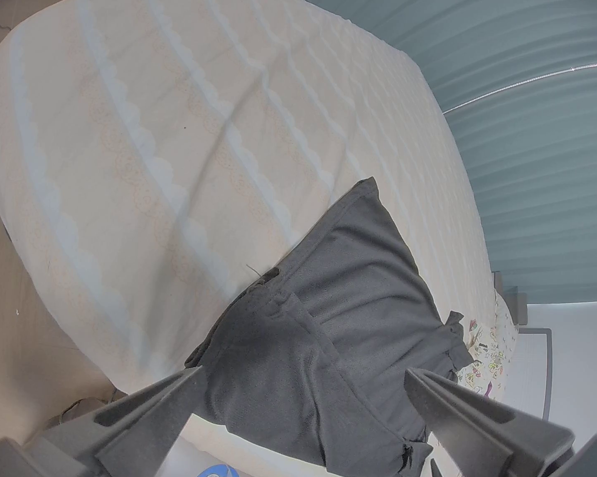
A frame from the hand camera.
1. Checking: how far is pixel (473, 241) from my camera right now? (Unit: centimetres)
~78.7 centimetres
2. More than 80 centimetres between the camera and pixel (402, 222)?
No
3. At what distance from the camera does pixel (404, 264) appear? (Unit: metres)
~0.310 metres
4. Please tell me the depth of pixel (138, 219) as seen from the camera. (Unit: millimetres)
~128 millimetres
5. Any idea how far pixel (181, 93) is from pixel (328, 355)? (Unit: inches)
~11.0 inches
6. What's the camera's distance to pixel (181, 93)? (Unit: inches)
~6.4 inches
